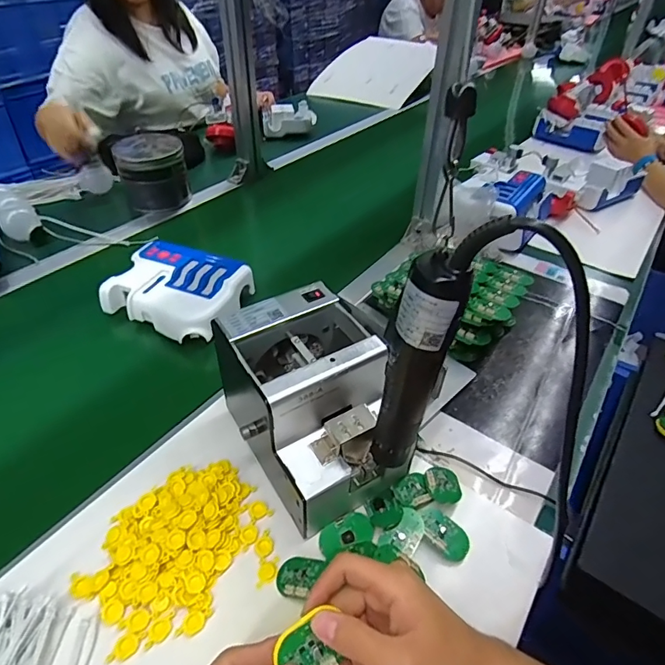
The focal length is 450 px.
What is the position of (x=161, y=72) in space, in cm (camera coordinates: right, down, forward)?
(-42.8, -65.2, 113.6)

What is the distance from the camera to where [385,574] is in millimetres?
323

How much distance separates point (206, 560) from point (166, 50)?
3.991ft

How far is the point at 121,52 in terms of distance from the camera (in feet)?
3.53

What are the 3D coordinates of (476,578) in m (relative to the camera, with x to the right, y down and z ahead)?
(0.128, 0.219, 0.404)

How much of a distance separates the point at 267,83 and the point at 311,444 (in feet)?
8.29

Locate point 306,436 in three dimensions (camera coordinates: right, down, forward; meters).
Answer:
(-0.024, 0.096, 0.419)

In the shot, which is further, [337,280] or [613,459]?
[337,280]

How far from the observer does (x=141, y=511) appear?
431 mm

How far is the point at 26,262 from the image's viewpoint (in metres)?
0.76

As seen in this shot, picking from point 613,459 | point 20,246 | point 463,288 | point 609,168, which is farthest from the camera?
point 609,168

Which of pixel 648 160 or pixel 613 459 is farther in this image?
pixel 648 160

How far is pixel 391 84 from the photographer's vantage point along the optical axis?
1.46 metres

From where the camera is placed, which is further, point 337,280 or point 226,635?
point 337,280

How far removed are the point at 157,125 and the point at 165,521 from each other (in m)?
1.11

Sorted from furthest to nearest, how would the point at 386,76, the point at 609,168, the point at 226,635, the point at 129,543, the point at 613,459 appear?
the point at 386,76 → the point at 609,168 → the point at 613,459 → the point at 129,543 → the point at 226,635

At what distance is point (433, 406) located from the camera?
1.802 ft

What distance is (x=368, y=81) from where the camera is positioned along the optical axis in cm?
147.6

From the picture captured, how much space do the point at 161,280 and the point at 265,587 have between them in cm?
42.8

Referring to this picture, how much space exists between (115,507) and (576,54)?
210.0 centimetres

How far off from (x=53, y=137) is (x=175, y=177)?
218 millimetres

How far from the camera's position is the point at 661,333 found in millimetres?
1076

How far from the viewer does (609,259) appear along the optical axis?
84.4 centimetres
